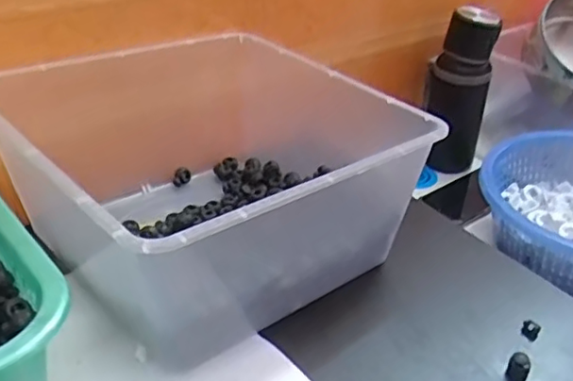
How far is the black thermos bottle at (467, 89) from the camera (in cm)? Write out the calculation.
Opposite edges: (475, 6), (439, 173)
Physical size: about 23.9 cm
Size in the image = sqrt((475 - 439)^2 + (173 - 6)^2) = 171 px
Focal length: about 620 px
Depth = focal length * physical size / size in the image = 620 * 23.9 / 171 = 86.7 cm
